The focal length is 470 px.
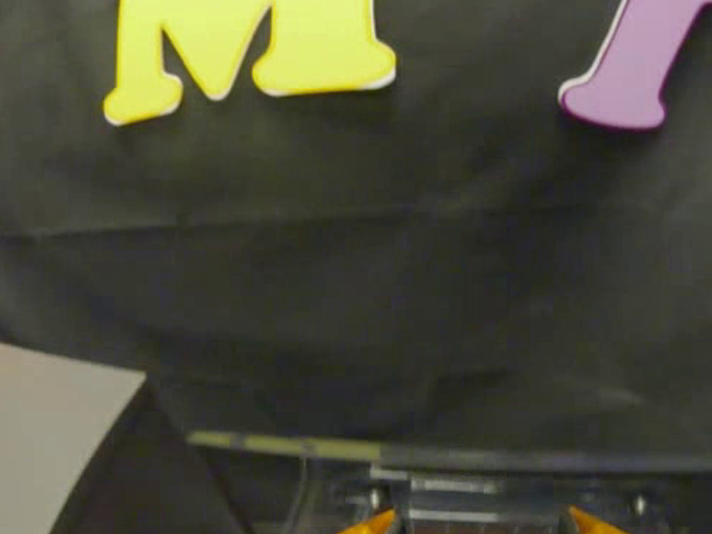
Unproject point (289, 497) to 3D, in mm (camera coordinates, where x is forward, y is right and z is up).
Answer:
(243, -49, -150)

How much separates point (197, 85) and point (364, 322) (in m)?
0.43

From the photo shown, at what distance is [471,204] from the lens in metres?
0.54

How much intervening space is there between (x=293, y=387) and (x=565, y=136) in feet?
1.94

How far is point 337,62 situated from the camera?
1.433 feet

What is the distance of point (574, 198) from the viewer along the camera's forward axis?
0.51 meters

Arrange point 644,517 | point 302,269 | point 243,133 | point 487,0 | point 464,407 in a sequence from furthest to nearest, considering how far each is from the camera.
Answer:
1. point 464,407
2. point 302,269
3. point 243,133
4. point 487,0
5. point 644,517

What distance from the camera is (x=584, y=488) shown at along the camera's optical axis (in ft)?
0.64

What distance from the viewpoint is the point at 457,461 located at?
21.1cm

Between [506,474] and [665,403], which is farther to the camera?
[665,403]

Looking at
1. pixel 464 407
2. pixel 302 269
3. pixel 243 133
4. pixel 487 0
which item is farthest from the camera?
pixel 464 407

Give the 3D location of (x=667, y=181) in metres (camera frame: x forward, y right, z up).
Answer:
(0.471, 0.367, 0.138)

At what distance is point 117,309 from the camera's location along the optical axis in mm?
691

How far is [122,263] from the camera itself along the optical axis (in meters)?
0.64

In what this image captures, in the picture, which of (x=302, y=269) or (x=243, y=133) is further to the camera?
(x=302, y=269)

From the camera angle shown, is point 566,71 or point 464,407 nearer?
point 566,71

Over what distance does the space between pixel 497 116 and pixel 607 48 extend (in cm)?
15.2

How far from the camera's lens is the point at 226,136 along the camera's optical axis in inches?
20.12

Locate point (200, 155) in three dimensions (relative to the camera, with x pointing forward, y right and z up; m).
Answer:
(0.527, -0.196, 0.157)

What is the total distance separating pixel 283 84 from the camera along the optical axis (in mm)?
457

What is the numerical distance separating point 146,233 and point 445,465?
546 millimetres

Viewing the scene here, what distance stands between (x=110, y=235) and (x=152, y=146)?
173mm

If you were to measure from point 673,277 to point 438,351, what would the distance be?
0.36m
